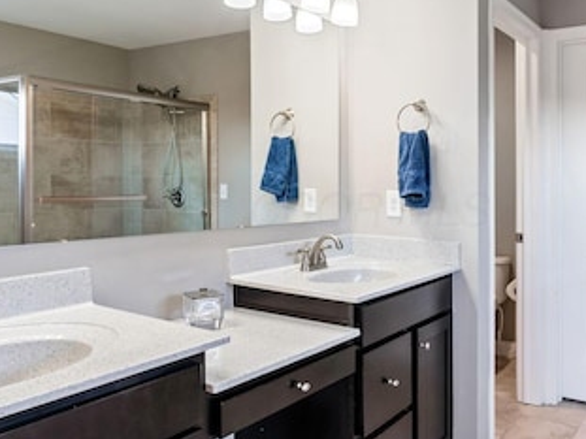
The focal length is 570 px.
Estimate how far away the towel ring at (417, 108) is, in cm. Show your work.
Endpoints: (395, 117), (430, 117)
Physical size ~ 15.0 cm
Size in pixels = 430 - 395 = 35 px
Depth = focal length * physical size / size in pixels = 570 * 15.0 / 35 = 244.3 cm
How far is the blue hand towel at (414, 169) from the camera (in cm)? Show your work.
Endpoints: (414, 130), (414, 208)
Physical size ~ 32.2 cm
Size in pixels = 208 - 130 = 78 px
Depth = focal length * physical size / size in pixels = 570 * 32.2 / 78 = 235.3 cm
